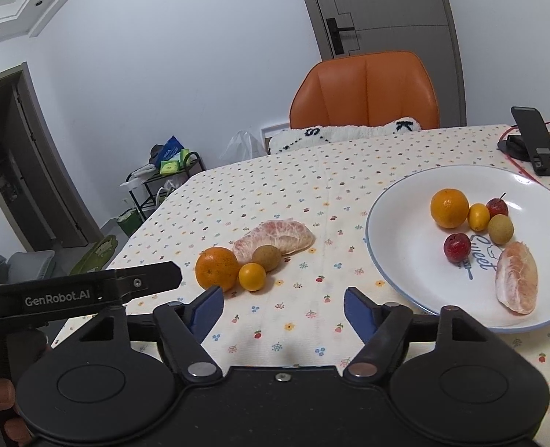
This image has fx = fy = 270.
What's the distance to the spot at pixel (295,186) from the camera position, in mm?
I'd estimate 395 mm.

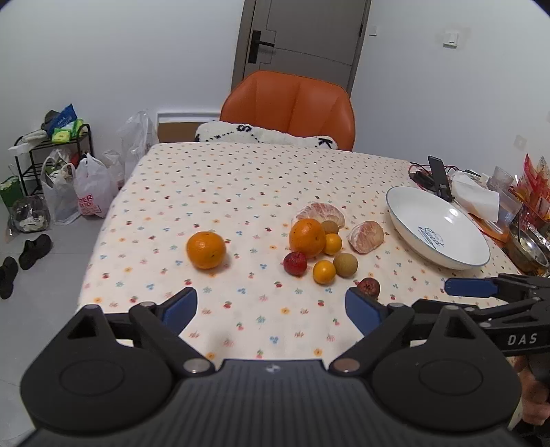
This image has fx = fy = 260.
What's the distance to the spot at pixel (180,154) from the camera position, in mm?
I'd estimate 460 mm.

